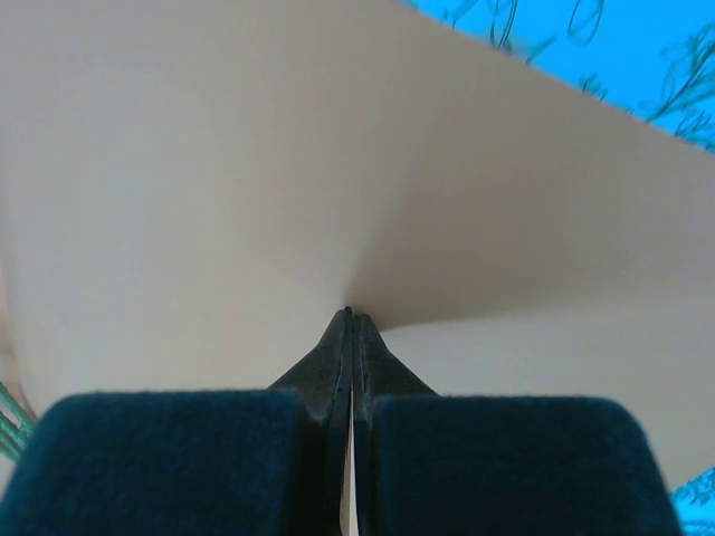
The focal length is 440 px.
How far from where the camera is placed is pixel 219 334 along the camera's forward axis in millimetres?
178

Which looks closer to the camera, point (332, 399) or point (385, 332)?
point (332, 399)

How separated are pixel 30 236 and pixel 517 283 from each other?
20.0 cm

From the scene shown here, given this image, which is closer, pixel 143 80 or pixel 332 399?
pixel 332 399

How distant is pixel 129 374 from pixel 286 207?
5.42 inches

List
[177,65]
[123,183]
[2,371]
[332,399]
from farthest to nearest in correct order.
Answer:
[2,371], [123,183], [177,65], [332,399]

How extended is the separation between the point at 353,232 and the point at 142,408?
10.5cm

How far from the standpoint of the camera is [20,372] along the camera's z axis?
252 millimetres

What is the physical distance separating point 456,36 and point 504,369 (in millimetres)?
97

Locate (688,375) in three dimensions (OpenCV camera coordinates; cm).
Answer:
(9.1, 3.0, 12.0)

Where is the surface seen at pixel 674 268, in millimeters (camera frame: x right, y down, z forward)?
(79, 1, 109)

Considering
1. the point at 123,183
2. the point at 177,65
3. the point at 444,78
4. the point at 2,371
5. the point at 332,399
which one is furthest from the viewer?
the point at 2,371

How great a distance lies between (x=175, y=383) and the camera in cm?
20.4

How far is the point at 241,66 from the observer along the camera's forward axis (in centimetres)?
12.2

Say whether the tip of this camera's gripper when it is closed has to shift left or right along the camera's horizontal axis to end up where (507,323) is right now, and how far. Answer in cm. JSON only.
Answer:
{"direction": "right", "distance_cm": 4.6}

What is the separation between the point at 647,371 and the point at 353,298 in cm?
8.9

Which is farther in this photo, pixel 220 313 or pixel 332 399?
pixel 220 313

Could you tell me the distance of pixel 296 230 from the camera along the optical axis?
0.142 metres

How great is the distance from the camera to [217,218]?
5.91 inches

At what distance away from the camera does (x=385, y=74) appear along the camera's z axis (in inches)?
4.35

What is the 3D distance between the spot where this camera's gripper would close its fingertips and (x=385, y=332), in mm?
11

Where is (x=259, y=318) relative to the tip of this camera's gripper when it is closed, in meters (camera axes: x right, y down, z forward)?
(-0.036, 0.001, 0.017)

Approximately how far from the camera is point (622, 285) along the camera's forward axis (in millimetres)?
115

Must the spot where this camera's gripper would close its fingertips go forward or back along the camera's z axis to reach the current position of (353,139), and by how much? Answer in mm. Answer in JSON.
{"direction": "back", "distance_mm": 28}

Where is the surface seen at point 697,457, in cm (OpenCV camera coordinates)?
(10.2, 5.8, 13.1)

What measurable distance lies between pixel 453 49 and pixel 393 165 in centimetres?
3.2

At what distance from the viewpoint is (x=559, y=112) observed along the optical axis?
0.334ft
